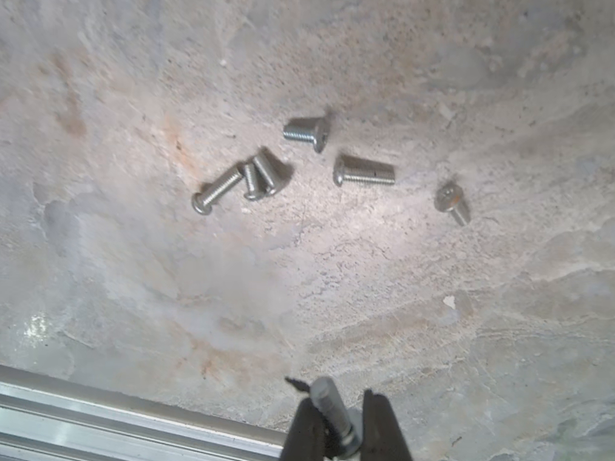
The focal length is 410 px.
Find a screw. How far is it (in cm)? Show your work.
Location: (203, 198)
Edges: (195, 210), (239, 166)
Size in pixels = sqrt((239 - 195)^2 + (210 - 166)^2) = 62 px
Physical size ≈ 2.4 cm
Distance from the camera = focal length * physical size / size in pixels = 410 * 2.4 / 62 = 15.9 cm
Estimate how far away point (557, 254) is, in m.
0.17
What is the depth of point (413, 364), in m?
0.20
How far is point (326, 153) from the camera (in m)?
0.16
